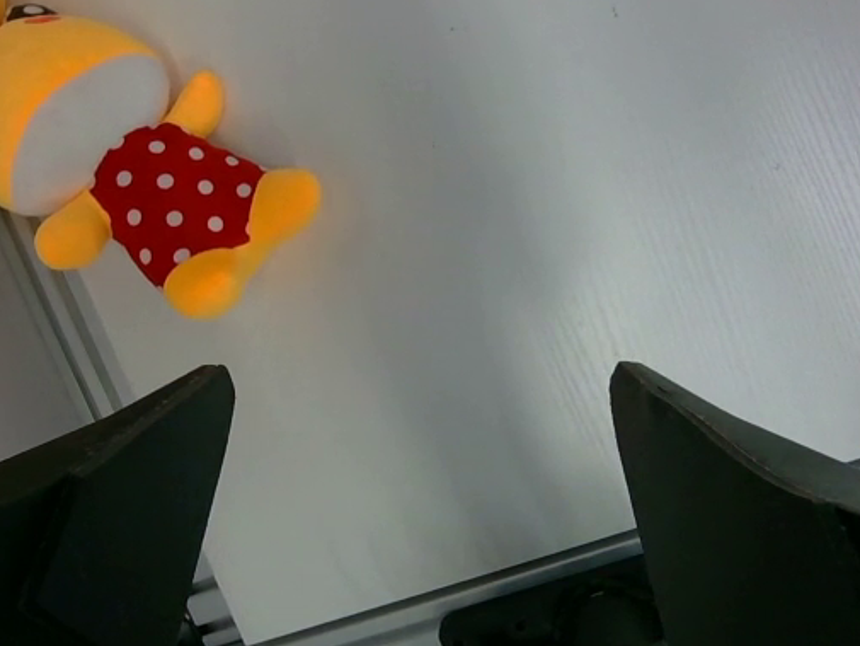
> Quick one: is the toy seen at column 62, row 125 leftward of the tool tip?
Yep.
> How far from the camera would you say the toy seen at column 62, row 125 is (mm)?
Its depth is about 316 millimetres.
